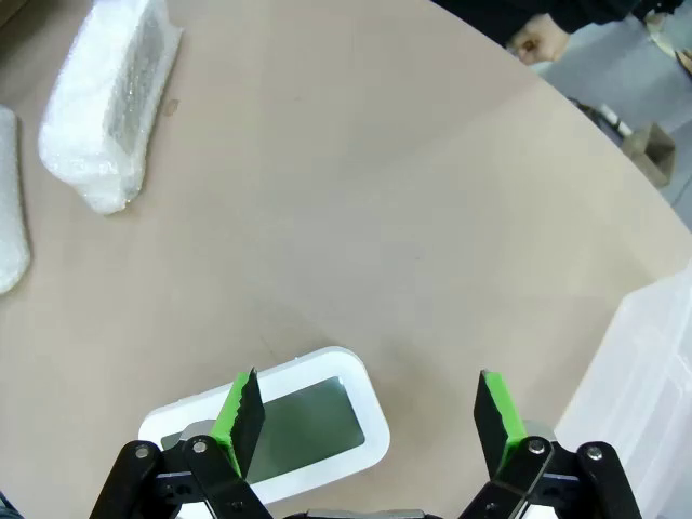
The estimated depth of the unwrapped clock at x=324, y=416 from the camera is 19.8 cm.
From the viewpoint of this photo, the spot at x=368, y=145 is 27.3 cm away.
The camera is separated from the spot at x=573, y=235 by 28.0 cm.
